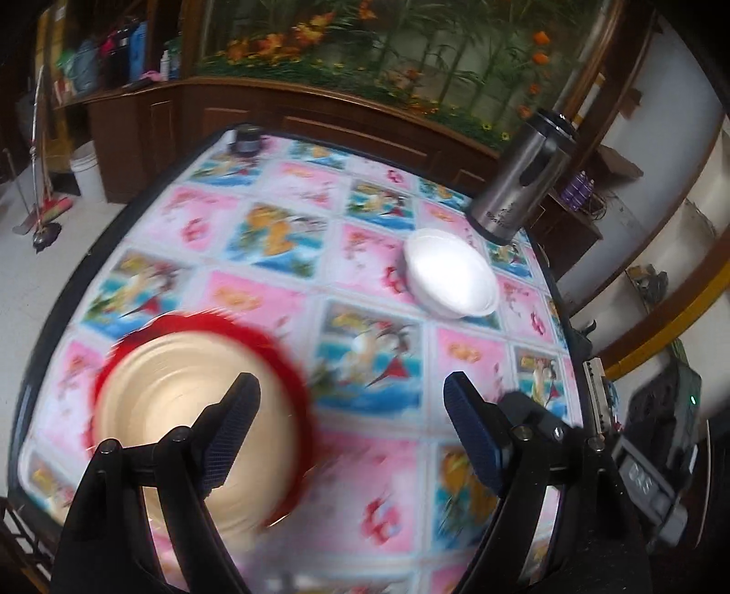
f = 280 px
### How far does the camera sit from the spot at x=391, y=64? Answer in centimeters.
approximately 89.9 centimeters

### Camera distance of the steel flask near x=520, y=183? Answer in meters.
approximately 0.411 meters

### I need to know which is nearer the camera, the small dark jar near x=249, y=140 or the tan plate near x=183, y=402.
the tan plate

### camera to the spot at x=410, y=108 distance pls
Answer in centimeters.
approximately 102.7 centimeters

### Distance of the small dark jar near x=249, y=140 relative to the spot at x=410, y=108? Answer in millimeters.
approximately 919 millimeters

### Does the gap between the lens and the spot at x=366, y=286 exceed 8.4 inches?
yes

